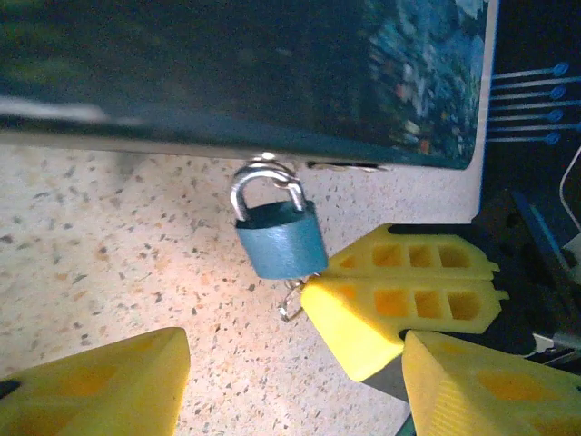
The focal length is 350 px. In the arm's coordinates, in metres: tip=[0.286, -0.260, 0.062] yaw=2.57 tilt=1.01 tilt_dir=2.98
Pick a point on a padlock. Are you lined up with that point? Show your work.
Padlock: at (279, 233)
Spot straight below the gripper: (173, 305)
Gap right in the image ≈ 0.007 m
Gap up in the image ≈ 0.028 m
Image right, in the arm's axes = (cos(yaw), sin(yaw)) = (cos(2.57), sin(2.57)) = (-0.841, 0.541)
Image up, in the arm's axes = (-sin(yaw), cos(yaw)) = (-0.541, -0.841)
Move = gap right × image right + gap up × image up = 0.007 × (-0.841, 0.541) + 0.028 × (-0.541, -0.841) = (-0.021, -0.020) m
Goal = tip + move = (0.286, -0.260) + (-0.021, -0.020) = (0.265, -0.280) m
Length of the move = √((-0.021)² + (-0.020)²) = 0.029 m
Lined up (within 0.02 m)? 0.029 ≥ 0.02, so no
